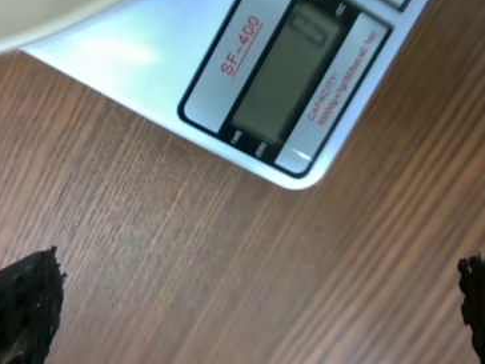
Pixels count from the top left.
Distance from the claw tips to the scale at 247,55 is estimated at 83 millimetres.
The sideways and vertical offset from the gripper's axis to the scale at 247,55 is 9 millimetres to the left and 27 millimetres up.
